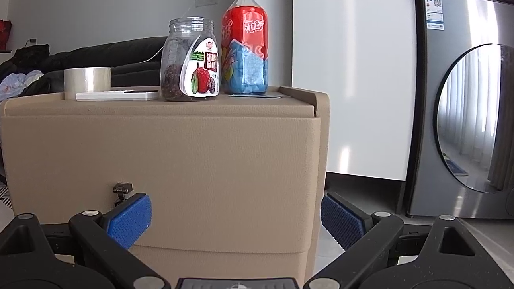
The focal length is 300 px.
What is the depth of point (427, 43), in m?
0.799
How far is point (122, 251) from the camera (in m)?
0.070
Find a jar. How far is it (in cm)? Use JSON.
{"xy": [189, 73], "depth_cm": 35.4}
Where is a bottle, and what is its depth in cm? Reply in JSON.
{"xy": [245, 23], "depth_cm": 50.9}
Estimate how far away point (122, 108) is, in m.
0.320
